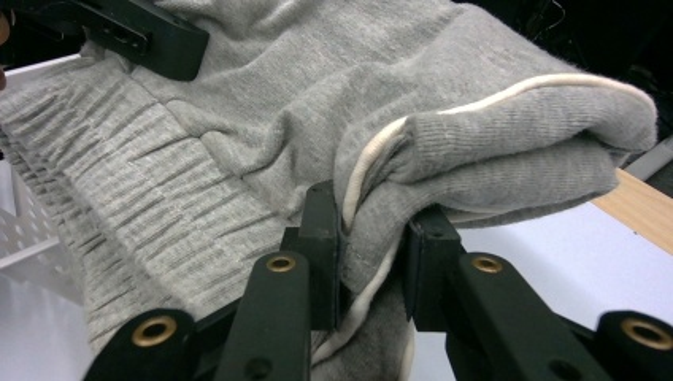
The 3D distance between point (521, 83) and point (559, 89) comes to 0.3 inches.
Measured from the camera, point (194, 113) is 5.7 inches away.
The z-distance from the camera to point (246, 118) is 5.4 inches.
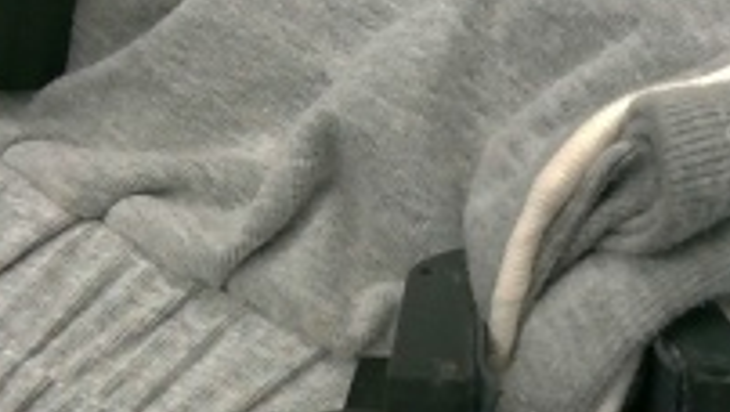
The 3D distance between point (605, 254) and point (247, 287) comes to 2.4 inches.
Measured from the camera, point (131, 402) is 4.5 inches away.
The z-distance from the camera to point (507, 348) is 3.2 inches.
